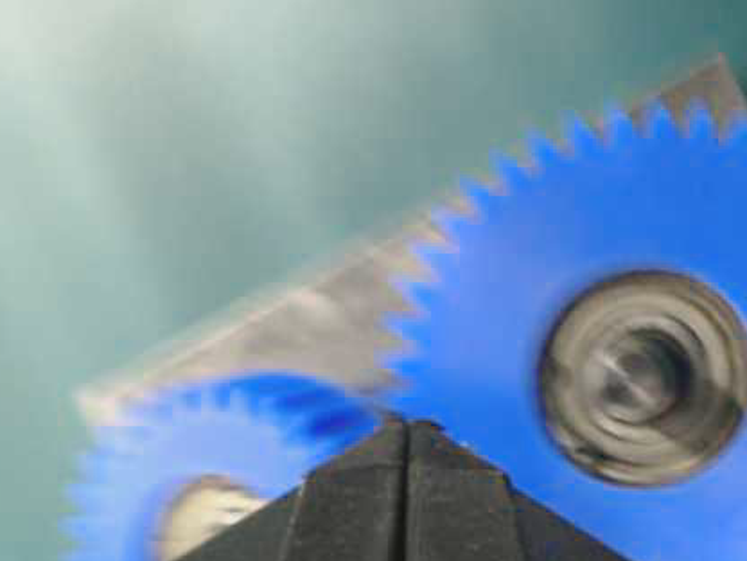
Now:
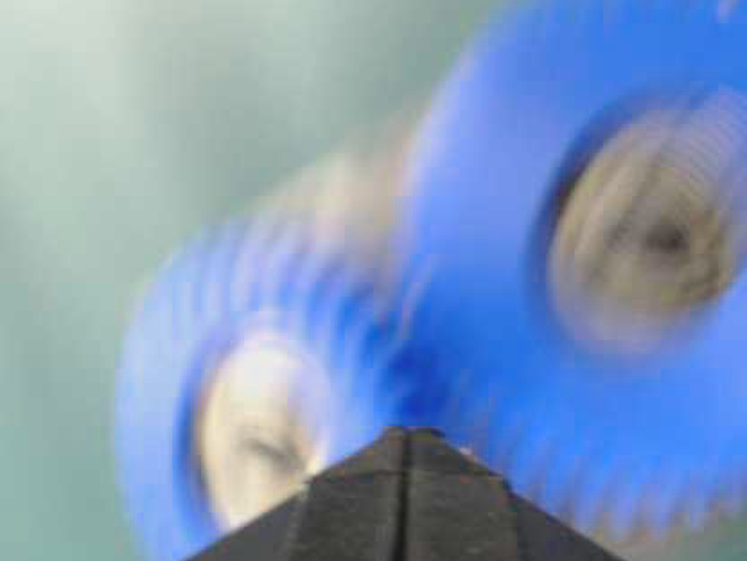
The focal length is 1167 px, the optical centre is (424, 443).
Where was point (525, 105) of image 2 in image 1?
[531, 230]
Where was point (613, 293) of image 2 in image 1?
[613, 432]
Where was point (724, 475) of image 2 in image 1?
out of view
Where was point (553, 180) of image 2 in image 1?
[557, 310]
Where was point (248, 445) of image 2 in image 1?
out of view
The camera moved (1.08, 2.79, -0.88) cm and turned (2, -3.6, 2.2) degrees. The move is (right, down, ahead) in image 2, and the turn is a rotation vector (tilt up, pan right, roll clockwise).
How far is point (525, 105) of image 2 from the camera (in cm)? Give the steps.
Match in image 1: (531, 230)
Lens distortion: small
Corrected for the turn = (531, 230) rotated by (-2, 3.6, -2.2) degrees = (597, 265)
Parallax in y = 265 − 105 = 160 px
Pixels from centre = 265 − 443 = -178 px
Depth = (focal length × move down − pixels from centre × move ahead) / parallax = (1167 × 2.79 − (-178) × (-0.88)) / 160 = (3255.93 − 156.64) / 160 = 3099.29 / 160 = 19.4 cm
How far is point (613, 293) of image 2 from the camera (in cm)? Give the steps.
Match in image 1: (613, 432)
Lens distortion: small
Corrected for the turn = (613, 432) rotated by (-2, 3.6, -2.2) degrees = (689, 464)
Parallax in y = 464 − 293 = 171 px
Pixels from centre = 464 − 443 = 21 px
Depth = (focal length × move down − pixels from centre × move ahead) / parallax = (1167 × 2.79 − 21 × (-0.88)) / 171 = (3255.93 − (-18.48)) / 171 = 3274.41 / 171 = 19.1 cm
